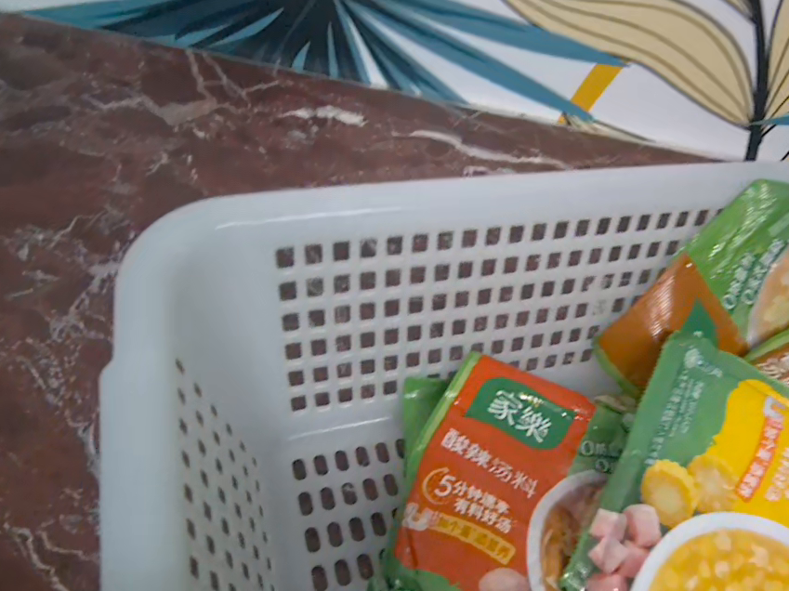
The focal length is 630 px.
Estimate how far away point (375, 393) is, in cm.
28.6
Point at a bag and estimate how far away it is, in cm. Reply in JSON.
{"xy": [772, 560], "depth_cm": 24.7}
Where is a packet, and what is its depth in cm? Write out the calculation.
Pixel: (754, 274)
Edge pixels: (693, 238), (751, 347)
Apparent size = √((751 - 693)² + (347 - 238)²) = 123 px
Physical size ≈ 5.5 cm
Distance from the camera = focal length · physical size / apparent size = 630 · 5.5 / 123 = 28.2 cm
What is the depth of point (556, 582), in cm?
23.2
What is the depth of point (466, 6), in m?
0.436
